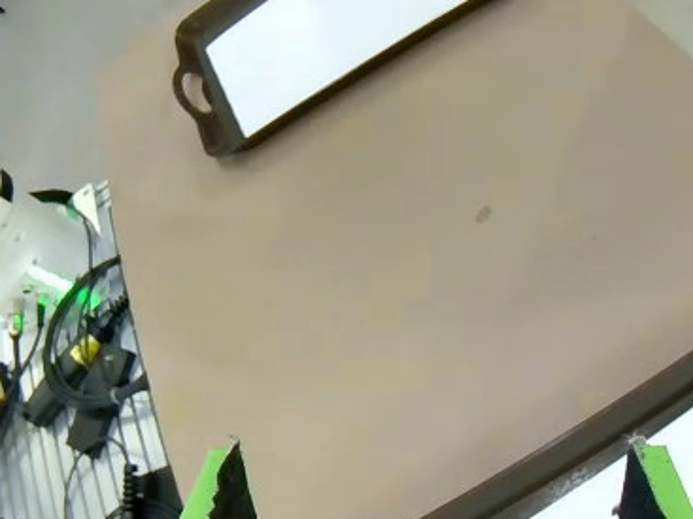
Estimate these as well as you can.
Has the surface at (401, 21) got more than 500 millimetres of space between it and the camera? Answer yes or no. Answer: yes
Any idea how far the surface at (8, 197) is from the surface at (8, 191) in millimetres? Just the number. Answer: 9
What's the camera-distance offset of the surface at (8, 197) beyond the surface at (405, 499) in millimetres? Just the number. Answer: 364
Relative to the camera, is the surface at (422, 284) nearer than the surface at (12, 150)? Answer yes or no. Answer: yes
